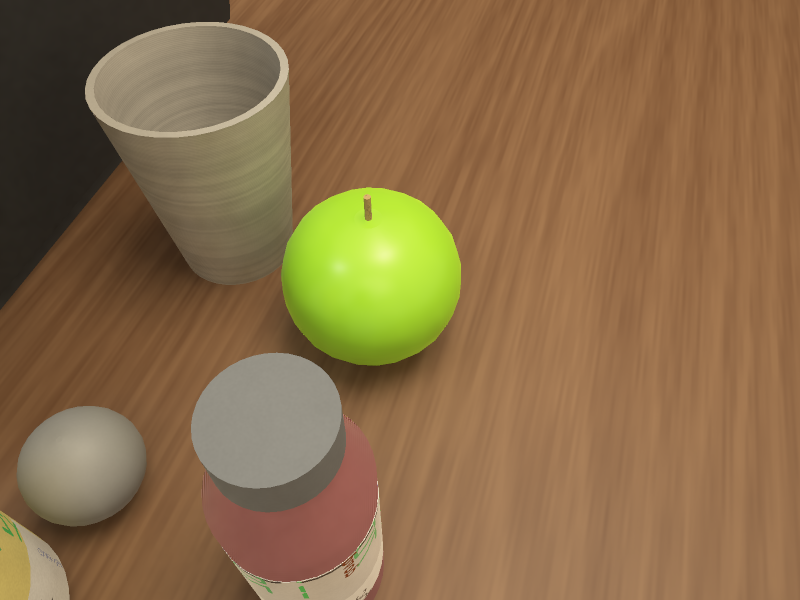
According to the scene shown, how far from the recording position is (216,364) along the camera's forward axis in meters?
0.259

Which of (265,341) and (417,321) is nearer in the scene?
(417,321)

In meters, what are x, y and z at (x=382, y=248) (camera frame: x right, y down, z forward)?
(-0.006, -0.017, 0.215)

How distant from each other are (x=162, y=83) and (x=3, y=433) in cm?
15.0

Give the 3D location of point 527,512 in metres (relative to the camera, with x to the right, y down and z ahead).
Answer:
(0.045, 0.074, 0.222)

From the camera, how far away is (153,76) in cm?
25.3

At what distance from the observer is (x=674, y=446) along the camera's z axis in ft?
0.777

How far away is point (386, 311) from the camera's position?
215 mm

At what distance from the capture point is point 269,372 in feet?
0.438

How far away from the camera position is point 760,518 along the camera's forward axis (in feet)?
0.723

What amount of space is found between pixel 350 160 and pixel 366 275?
141 mm

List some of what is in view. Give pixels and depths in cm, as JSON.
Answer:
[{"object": "bottle", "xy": [289, 481], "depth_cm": 11.9}, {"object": "ball", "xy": [81, 466], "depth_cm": 19.5}]

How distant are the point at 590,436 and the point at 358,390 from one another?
9.1 cm

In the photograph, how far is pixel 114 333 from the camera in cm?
26.9

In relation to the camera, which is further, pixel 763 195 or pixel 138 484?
pixel 763 195

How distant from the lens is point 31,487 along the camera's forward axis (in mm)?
195

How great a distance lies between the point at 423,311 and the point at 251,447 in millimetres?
107
